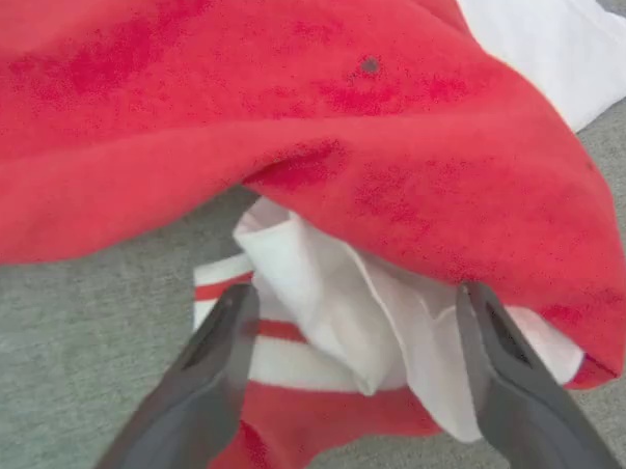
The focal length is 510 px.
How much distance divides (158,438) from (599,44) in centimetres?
24.6

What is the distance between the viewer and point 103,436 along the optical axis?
121 millimetres

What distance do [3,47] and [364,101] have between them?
8.1cm

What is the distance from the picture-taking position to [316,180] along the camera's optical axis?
112 mm

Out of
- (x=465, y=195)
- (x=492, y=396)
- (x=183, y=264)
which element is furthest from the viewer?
(x=183, y=264)

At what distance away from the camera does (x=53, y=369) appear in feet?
0.405

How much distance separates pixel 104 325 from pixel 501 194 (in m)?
0.098

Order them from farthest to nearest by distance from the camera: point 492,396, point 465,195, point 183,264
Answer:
point 183,264, point 465,195, point 492,396

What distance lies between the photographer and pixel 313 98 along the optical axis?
12.7 centimetres

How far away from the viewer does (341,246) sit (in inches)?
4.50

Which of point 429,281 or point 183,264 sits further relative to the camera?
point 183,264

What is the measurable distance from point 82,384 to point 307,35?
3.86 inches

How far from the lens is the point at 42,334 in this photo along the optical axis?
126 millimetres

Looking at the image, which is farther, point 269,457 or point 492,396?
point 269,457

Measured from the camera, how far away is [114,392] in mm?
125

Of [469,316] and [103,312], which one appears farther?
[103,312]

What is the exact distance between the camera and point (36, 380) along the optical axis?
122 mm

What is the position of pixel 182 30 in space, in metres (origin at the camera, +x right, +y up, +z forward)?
(-0.031, 0.049, 0.126)

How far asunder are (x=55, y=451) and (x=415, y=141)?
103 mm

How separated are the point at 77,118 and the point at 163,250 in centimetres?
3.8

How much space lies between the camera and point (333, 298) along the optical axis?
0.376ft

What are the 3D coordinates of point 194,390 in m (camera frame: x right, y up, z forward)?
(-0.017, -0.023, 0.079)

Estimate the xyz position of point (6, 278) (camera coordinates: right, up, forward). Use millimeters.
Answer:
(-71, -10, 128)
